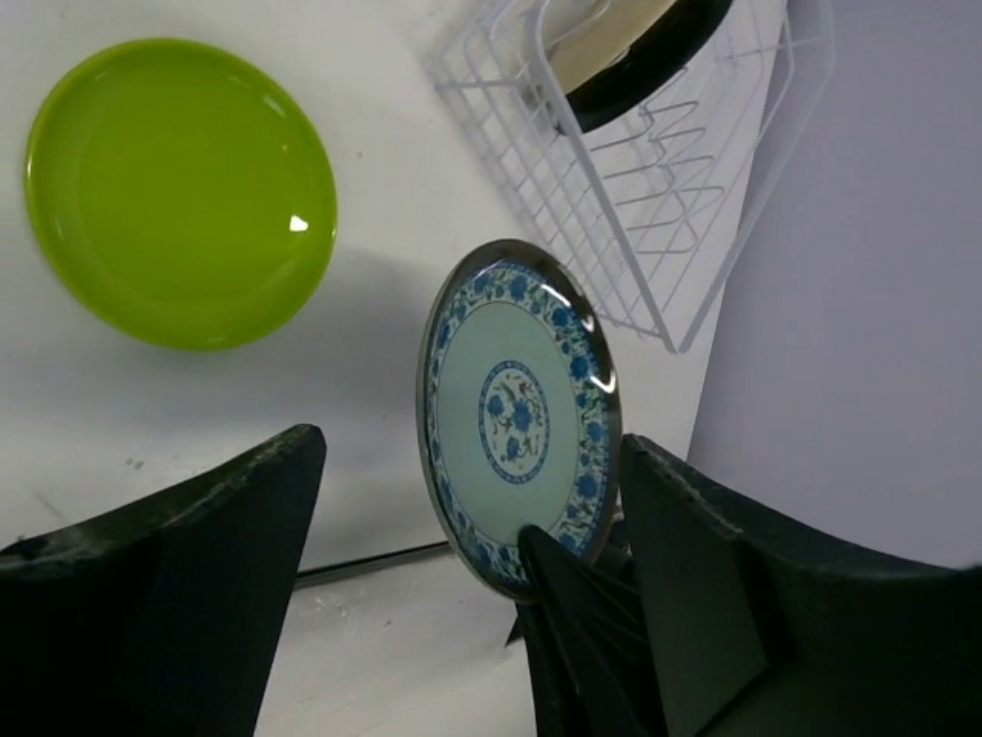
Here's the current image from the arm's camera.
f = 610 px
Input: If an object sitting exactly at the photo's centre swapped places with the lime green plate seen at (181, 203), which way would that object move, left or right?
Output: left
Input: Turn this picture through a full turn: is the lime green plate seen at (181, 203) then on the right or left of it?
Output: left
